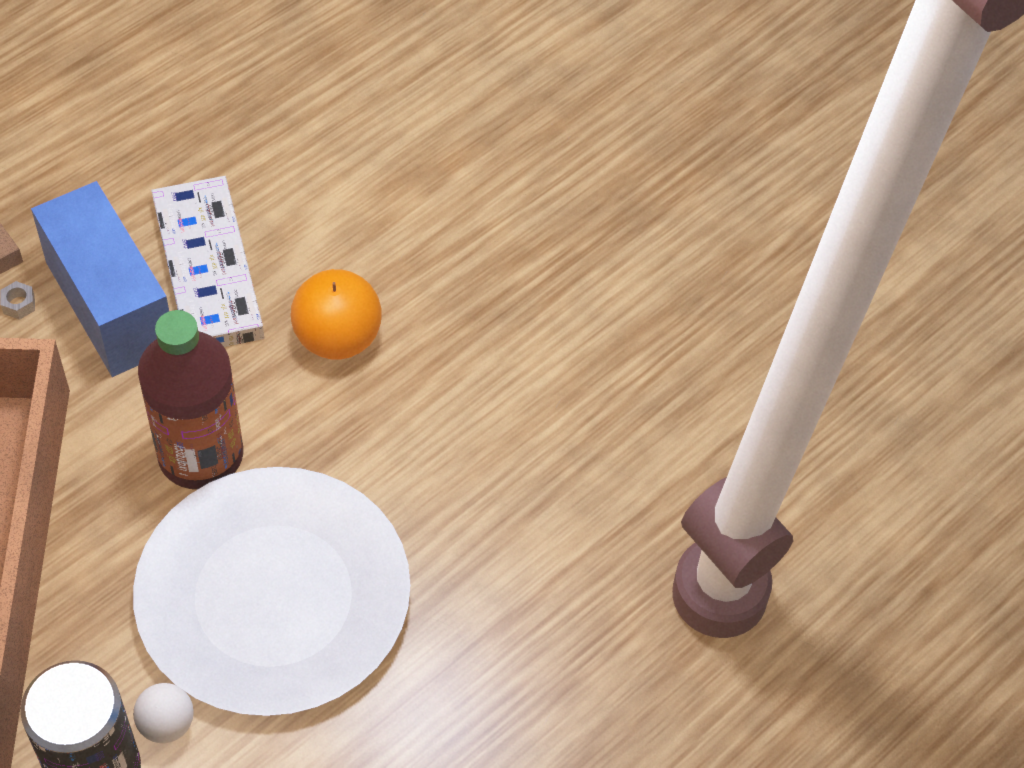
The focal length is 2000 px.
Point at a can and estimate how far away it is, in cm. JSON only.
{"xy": [78, 719], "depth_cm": 133.2}
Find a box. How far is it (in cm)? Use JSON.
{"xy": [208, 259], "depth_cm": 165.9}
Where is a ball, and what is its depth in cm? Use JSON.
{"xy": [163, 713], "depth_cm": 142.2}
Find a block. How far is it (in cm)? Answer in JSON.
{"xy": [101, 274], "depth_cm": 158.1}
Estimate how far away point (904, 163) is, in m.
1.101
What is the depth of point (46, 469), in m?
1.530
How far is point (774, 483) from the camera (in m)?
1.355
